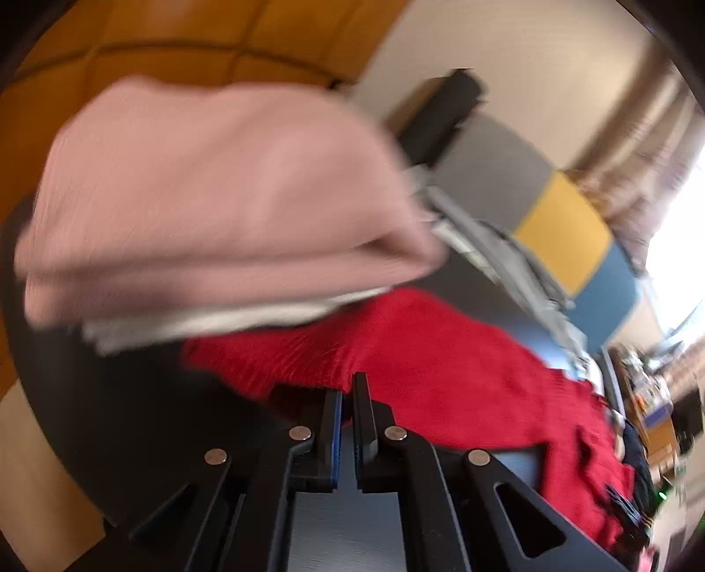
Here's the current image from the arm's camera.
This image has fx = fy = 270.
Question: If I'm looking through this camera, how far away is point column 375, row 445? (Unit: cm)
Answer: Approx. 7.4 centimeters

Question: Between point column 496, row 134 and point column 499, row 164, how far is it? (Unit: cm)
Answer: Approx. 11.9 centimeters

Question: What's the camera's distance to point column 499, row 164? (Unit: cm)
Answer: Approx. 77.6 centimeters

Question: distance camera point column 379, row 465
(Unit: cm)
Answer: Approx. 6.8 centimeters

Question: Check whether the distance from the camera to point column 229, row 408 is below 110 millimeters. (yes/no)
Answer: No

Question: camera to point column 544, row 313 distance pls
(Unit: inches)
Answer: Approx. 29.0 inches

